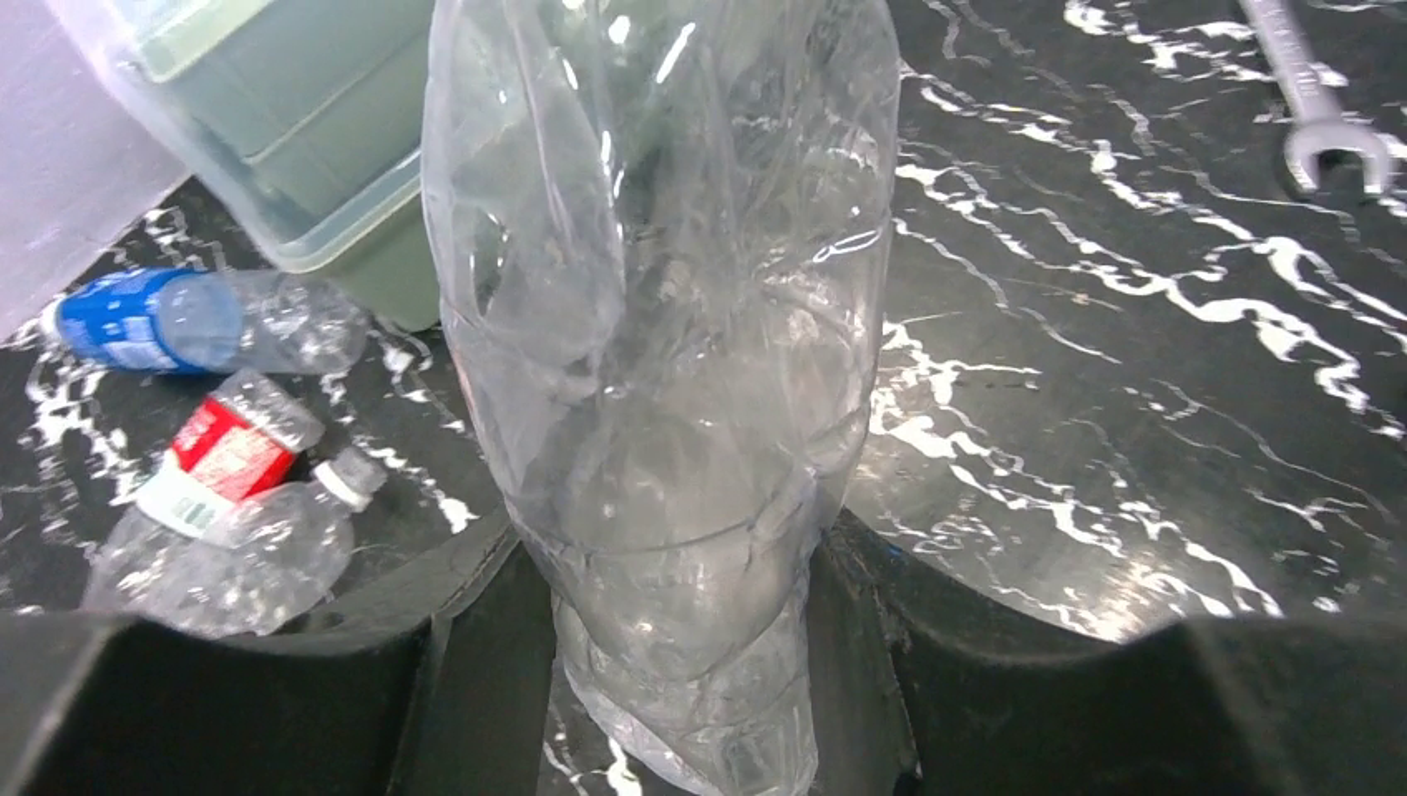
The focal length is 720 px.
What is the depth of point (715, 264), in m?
0.073
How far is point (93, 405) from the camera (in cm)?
46.3
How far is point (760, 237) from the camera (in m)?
0.075
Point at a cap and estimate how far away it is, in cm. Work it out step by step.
Location: (354, 476)
Endpoints: (332, 461), (374, 493)
Size in the image = √((374 − 332)² + (493 − 461)²) = 53 px
Actual size ≈ 2.7 cm
Depth = focal length × actual size ÷ size in the image = 720 × 2.7 ÷ 53 = 36.7 cm
